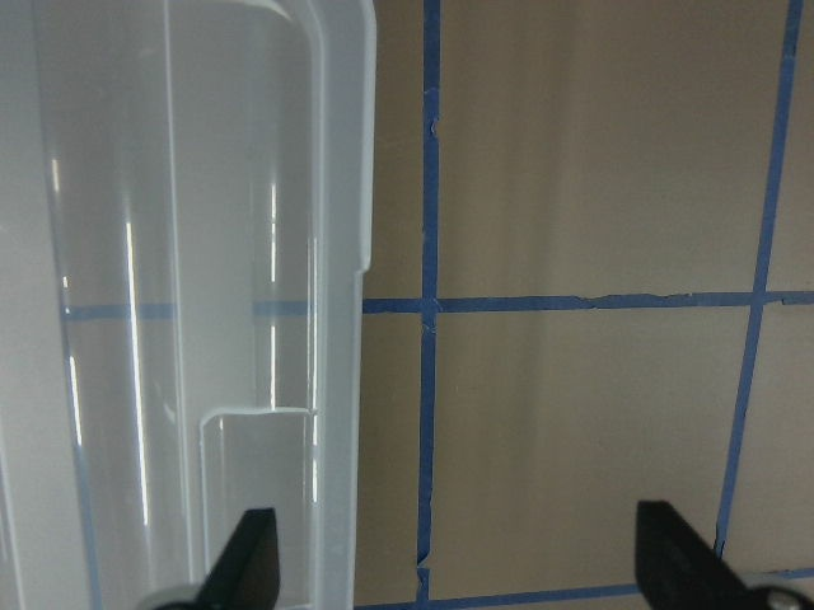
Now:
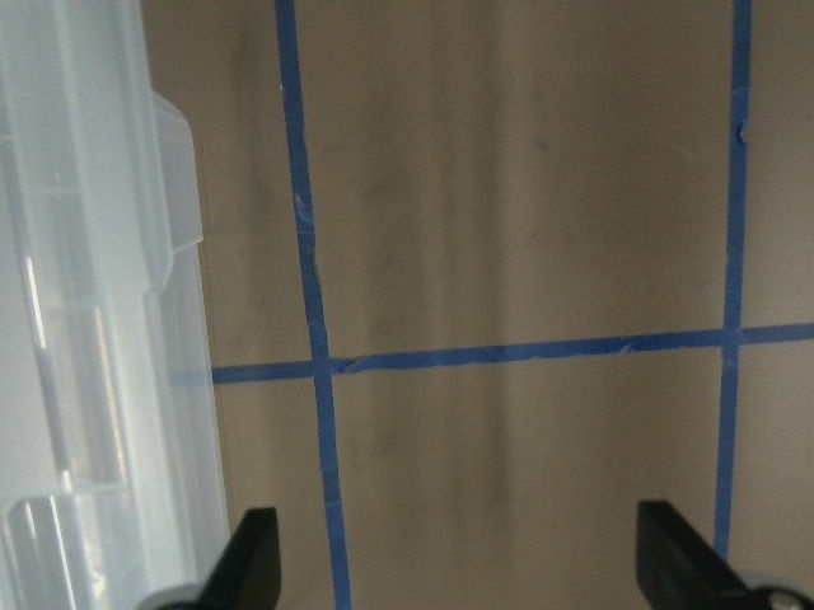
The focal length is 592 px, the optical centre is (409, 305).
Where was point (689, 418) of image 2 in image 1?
[394, 374]
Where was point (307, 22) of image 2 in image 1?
out of view
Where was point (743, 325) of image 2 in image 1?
[438, 296]
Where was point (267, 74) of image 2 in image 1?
out of view
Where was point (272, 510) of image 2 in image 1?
on the gripper
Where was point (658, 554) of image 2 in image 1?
on the gripper
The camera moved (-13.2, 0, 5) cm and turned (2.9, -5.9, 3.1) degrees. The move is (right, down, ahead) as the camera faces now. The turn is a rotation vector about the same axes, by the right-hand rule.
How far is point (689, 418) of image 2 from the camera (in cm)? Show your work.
Same point in image 1: (394, 374)
Lens distortion: small
Corrected for the turn = (394, 374) rotated by (-2.9, 5.9, -3.1) degrees = (460, 404)
Parallax in x = 460 - 689 = -229 px
Pixels from centre = 460 - 409 = 51 px
Depth = (focal length × move right - pixels from centre × move ahead) / parallax = (592 × (-13.2) - 51 × 5) / (-229) = (-7814.4 - 255) / (-229) = -8069.4 / (-229) = 35.2 cm
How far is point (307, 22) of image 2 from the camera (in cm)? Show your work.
Same point in image 1: out of view, so can't triangulate
Estimated depth ≈ 30.1 cm
